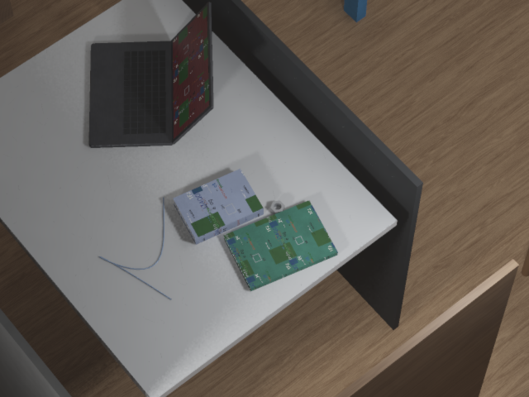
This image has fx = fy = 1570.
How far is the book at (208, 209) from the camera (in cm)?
407.0
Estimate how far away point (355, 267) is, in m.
4.620
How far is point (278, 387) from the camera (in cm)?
458.0
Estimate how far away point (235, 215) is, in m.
4.002
